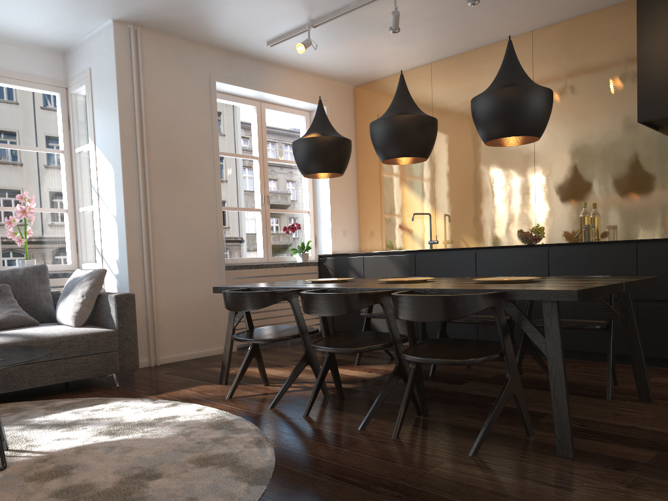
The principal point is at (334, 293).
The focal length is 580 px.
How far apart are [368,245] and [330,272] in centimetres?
76

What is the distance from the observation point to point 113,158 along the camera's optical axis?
15.5ft

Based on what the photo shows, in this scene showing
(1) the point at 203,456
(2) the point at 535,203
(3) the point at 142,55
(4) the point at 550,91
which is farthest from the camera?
(2) the point at 535,203

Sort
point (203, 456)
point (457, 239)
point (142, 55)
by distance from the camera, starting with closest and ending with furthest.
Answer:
1. point (203, 456)
2. point (142, 55)
3. point (457, 239)

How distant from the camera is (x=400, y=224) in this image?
6277 millimetres

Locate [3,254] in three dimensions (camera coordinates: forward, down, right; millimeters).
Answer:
(48101, -3318, -27550)

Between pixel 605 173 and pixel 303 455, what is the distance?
3.72 meters

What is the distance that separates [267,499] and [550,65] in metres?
4.56

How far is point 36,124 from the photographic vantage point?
161 feet

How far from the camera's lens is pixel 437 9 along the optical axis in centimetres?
460

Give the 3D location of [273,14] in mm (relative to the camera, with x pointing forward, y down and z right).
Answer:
(4578, -2216, -479)

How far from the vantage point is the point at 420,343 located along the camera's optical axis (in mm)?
2851

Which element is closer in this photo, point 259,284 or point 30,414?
point 30,414

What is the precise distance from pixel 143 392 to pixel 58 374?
547 mm

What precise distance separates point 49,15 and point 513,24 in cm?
377

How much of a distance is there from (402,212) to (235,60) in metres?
2.27

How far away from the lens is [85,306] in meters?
4.06

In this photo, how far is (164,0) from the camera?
4.27 meters

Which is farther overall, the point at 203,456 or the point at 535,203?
the point at 535,203

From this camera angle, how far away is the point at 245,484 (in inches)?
84.5

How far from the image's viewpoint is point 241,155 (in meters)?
5.78

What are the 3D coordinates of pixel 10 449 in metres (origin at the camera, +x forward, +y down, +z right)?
(2.69, 0.72, -1.51)

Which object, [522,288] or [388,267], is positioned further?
[388,267]
